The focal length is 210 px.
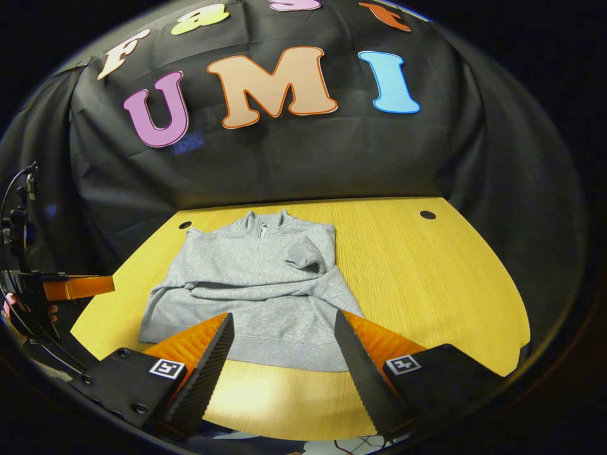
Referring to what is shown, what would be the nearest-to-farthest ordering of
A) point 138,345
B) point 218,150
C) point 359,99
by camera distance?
point 138,345 < point 359,99 < point 218,150

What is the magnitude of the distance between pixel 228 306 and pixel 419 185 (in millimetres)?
733

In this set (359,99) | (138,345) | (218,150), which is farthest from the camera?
(218,150)

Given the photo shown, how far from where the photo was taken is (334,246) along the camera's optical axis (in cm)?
46.2

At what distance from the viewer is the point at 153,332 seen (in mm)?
252

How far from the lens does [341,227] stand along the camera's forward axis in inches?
21.93

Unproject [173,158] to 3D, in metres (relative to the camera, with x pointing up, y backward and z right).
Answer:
(0.295, -0.595, -0.471)

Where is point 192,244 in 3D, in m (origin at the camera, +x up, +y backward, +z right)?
(-0.046, -0.427, -0.262)

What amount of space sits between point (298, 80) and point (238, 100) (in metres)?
0.199

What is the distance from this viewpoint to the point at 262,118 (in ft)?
1.764

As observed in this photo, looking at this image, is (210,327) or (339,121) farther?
(339,121)

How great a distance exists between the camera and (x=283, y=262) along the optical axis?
415 mm

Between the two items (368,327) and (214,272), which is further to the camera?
(214,272)

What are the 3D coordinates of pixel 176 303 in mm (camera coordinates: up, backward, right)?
(-176, -324, -255)

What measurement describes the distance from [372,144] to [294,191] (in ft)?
1.066

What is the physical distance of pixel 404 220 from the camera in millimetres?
554

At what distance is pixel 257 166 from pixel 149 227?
58.3 cm

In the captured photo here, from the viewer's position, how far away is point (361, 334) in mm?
105

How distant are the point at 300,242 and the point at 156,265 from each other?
1.367ft

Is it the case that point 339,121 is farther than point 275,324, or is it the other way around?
point 339,121

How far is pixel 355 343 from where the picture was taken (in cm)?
9.8

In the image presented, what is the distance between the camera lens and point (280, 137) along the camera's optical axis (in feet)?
1.901

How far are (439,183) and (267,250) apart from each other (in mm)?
682
